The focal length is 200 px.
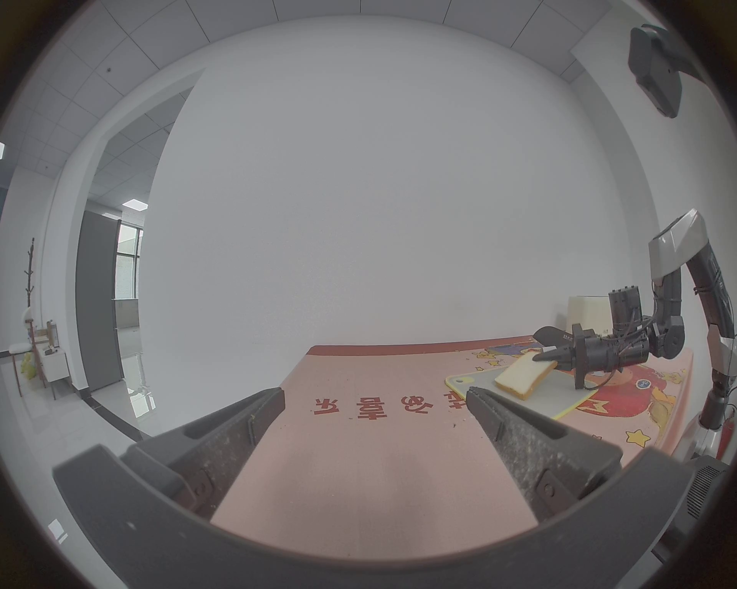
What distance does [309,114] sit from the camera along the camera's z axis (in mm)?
618

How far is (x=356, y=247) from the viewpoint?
2.066 feet

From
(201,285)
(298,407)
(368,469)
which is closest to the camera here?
(368,469)

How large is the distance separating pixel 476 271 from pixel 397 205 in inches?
14.18

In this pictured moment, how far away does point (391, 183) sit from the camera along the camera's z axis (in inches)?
24.97

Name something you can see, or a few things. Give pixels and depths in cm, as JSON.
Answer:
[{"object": "bread", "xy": [524, 377], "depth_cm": 27.3}]

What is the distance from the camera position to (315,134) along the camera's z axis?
619 millimetres

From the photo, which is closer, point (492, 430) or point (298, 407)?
point (492, 430)

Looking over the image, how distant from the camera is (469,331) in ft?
2.131

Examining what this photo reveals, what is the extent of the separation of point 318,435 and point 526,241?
91.8 cm

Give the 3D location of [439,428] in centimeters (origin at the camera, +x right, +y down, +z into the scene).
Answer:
(9.1, 17.3, 21.7)

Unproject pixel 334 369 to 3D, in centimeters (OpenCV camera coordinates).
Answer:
(-7.6, 17.0, 43.0)

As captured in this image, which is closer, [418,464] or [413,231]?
[418,464]

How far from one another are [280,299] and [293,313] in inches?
2.52

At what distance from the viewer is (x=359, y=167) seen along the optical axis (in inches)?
24.73

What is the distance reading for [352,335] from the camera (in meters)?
0.630

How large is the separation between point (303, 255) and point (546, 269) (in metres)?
0.963

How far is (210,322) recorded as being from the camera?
1.985 feet
